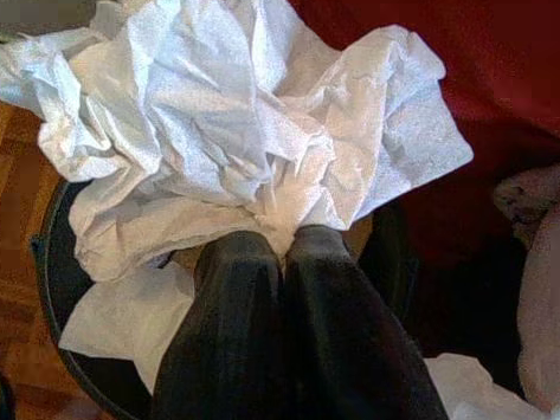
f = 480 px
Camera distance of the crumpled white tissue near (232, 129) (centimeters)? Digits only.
9.6
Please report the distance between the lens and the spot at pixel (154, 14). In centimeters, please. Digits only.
8.8
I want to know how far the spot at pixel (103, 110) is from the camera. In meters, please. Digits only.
0.096
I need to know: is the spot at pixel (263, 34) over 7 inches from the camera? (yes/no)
no
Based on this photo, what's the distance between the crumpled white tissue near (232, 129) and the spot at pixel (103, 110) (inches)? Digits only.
1.1
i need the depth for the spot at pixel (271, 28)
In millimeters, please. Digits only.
113
